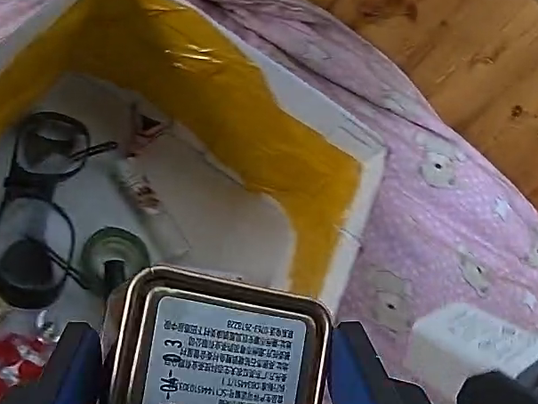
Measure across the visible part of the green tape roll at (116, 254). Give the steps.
Actual size ~ 4.6 cm
Edge pixels: (83, 277), (138, 236)
Apparent size = sqrt((138 - 83)**2 + (277 - 236)**2) = 69 px
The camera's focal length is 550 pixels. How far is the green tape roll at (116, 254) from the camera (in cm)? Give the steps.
Depth = focal length * actual size / apparent size = 550 * 4.6 / 69 = 36.7 cm
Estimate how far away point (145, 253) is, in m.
0.361
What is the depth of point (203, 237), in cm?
39.6
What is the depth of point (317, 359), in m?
0.116
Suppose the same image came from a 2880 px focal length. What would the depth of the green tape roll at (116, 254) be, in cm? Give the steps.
Depth = focal length * actual size / apparent size = 2880 * 4.6 / 69 = 192.0 cm
